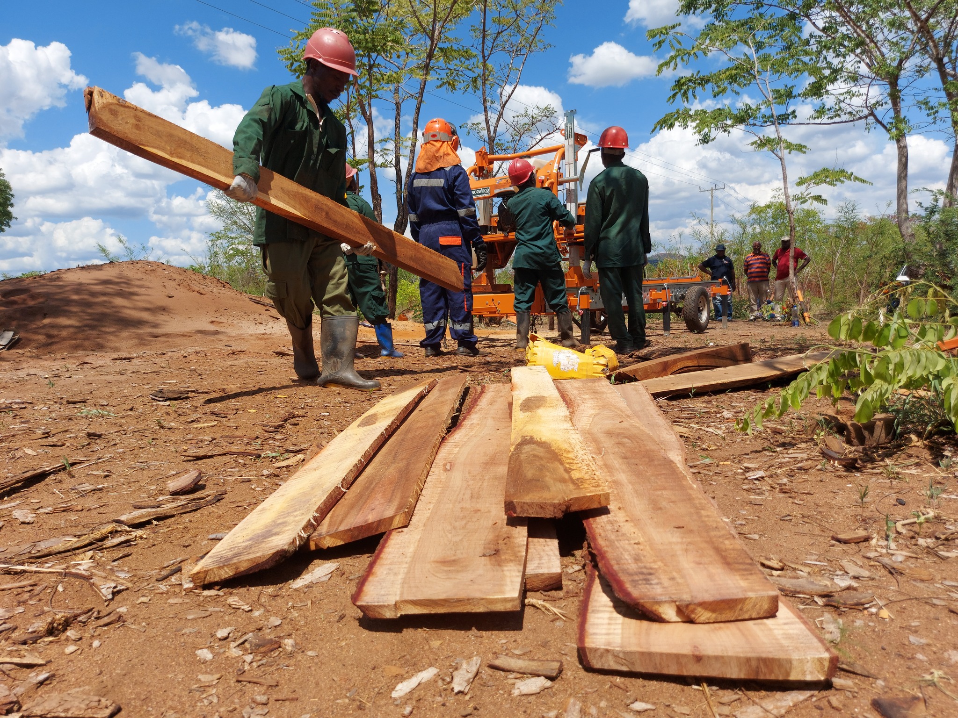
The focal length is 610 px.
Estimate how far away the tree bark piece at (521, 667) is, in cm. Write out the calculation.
Edges: (487, 663), (562, 670)
Real span: about 16.6 cm
Apparent span = sqrt((562 - 487)^2 + (670 - 663)^2) = 75 px
Distance from the camera = focal length * real span / apparent span = 610 * 16.6 / 75 = 135.0 cm
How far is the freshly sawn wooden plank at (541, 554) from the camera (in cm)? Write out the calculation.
Edges: (543, 518), (542, 590)
Real span: about 19.3 cm
Apparent span = sqrt((543 - 542)^2 + (590 - 518)^2) = 72 px
Distance from the camera = focal length * real span / apparent span = 610 * 19.3 / 72 = 163.5 cm
